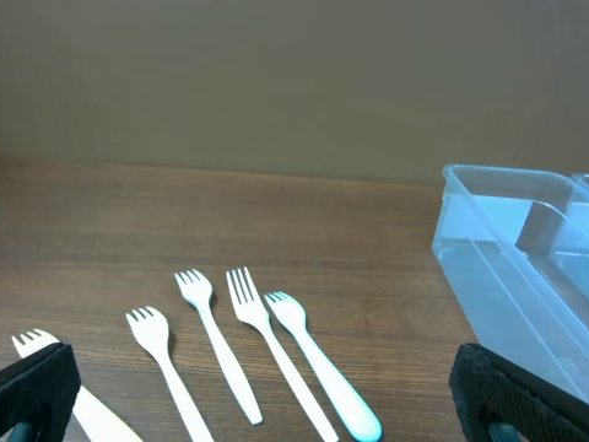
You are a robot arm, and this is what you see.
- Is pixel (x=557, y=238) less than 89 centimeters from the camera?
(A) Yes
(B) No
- (A)
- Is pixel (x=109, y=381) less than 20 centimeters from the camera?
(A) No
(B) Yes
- (A)
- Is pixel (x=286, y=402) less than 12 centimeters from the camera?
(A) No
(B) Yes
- (A)
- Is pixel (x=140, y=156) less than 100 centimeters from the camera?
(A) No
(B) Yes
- (B)
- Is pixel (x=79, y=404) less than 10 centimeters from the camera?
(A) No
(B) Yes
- (A)
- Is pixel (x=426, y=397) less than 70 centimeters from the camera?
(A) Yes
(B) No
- (A)
